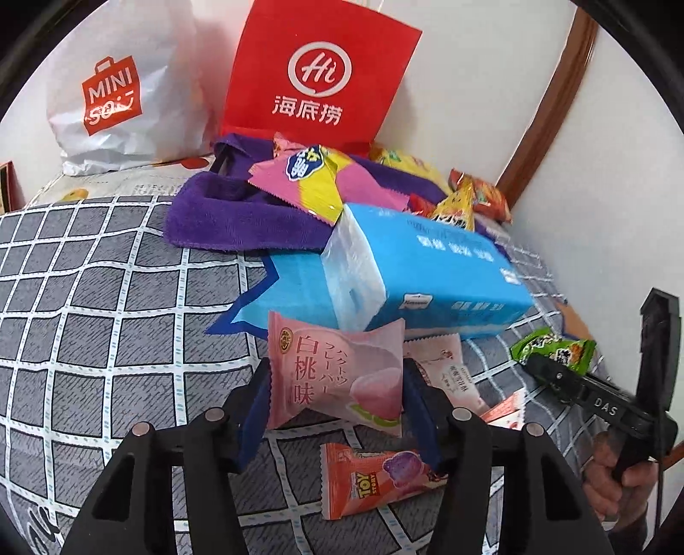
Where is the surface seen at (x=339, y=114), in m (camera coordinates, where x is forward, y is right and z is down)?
(0.303, 0.003, -0.255)

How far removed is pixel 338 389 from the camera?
0.356ft

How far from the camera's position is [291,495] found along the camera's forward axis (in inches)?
3.46

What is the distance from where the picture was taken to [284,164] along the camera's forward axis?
0.649ft

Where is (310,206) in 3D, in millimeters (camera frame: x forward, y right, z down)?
(178, -19, -64)

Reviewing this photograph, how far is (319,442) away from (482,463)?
82 millimetres

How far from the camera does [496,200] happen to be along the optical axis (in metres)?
0.53

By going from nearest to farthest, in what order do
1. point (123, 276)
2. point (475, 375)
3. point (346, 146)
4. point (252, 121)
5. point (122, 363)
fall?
point (122, 363) < point (123, 276) < point (475, 375) < point (252, 121) < point (346, 146)

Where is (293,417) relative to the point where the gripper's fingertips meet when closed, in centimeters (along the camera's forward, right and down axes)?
(-1.3, -2.1, 2.4)

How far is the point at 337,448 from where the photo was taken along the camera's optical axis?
0.356ft

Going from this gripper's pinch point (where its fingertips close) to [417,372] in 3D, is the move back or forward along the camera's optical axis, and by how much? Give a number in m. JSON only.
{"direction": "back", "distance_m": 0.028}

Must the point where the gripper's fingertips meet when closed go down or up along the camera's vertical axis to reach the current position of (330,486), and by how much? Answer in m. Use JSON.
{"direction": "down", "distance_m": 0.050}

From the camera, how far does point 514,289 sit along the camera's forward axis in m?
0.17

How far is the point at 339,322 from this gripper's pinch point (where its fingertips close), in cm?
4.1

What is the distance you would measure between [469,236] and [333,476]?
19.6 cm

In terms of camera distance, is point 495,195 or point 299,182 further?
point 495,195

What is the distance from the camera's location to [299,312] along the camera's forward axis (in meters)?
0.17

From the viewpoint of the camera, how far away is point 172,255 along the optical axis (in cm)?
16.0

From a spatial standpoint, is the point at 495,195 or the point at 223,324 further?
the point at 495,195

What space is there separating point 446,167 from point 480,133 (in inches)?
5.11

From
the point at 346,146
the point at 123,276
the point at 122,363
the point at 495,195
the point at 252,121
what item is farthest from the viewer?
the point at 495,195

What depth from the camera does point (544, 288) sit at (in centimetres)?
35.4

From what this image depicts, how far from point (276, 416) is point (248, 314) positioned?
66mm

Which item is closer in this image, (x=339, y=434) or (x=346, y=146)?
(x=339, y=434)

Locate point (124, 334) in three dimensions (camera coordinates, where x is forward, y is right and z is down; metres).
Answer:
(0.111, -0.120, 0.021)

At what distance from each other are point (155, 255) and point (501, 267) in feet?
0.86

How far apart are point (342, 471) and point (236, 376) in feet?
0.23
